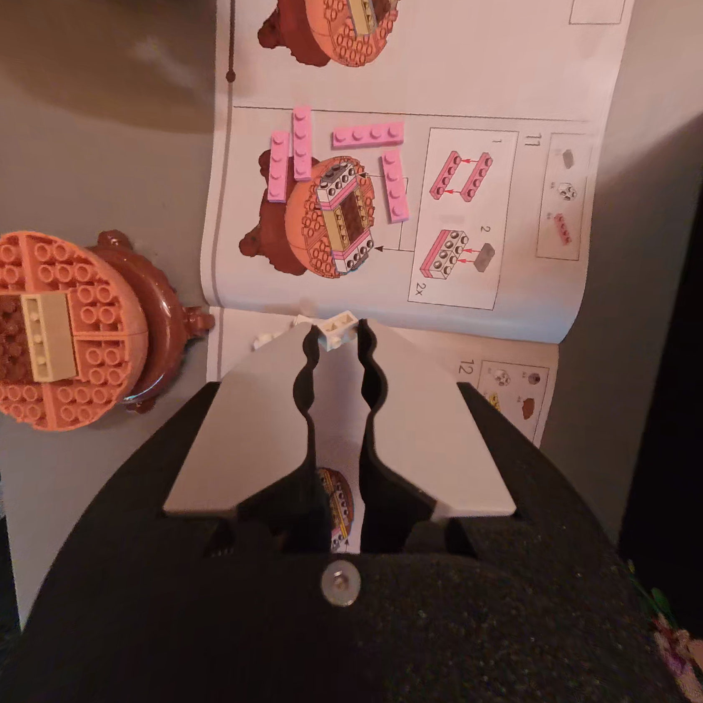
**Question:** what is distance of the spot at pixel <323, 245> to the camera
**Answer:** ~0.158 meters.

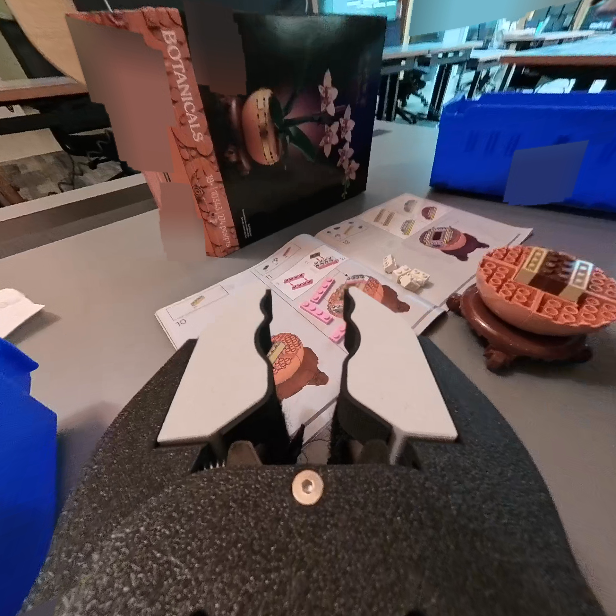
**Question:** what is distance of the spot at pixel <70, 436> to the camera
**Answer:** ~0.162 meters.

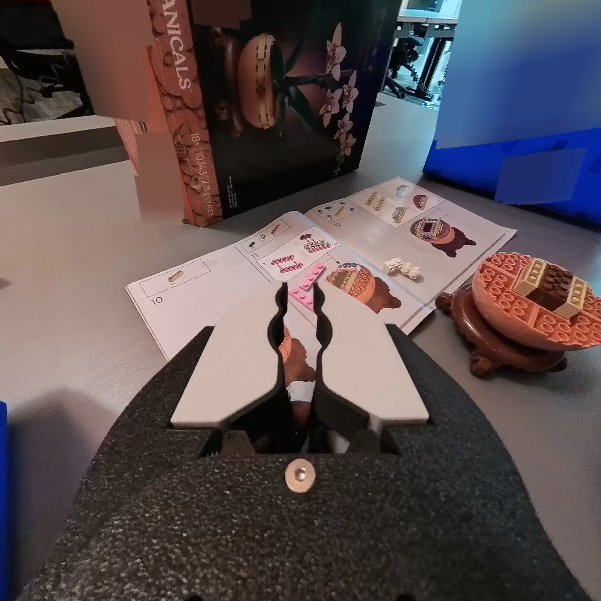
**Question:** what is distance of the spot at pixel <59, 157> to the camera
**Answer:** ~0.333 meters.

